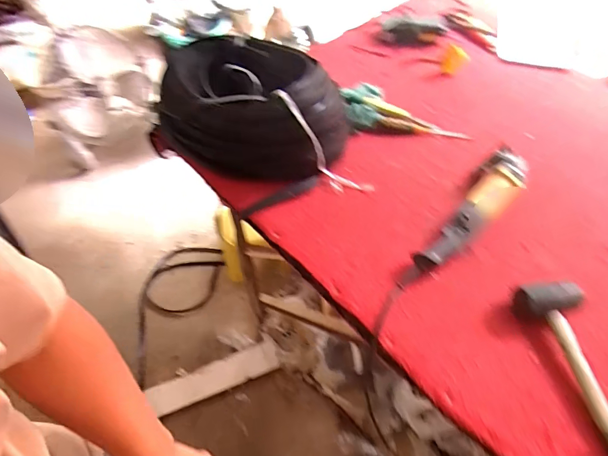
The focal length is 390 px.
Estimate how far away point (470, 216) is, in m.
0.732
